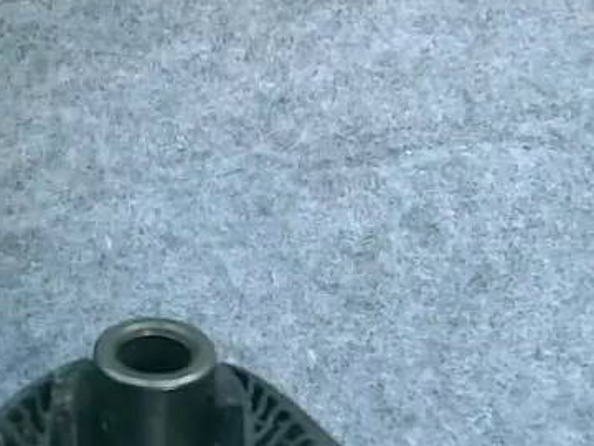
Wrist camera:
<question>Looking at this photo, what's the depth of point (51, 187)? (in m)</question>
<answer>Point (51, 187) sits about 0.205 m away.</answer>
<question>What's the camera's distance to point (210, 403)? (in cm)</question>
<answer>Maybe 11.3 cm.</answer>
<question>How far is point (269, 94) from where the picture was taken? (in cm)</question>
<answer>It's about 21.9 cm away.</answer>
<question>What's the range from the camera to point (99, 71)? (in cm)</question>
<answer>Close to 21.9 cm.</answer>
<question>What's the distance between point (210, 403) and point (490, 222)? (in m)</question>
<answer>approx 0.118 m</answer>
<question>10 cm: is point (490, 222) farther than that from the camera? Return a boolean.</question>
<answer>true</answer>
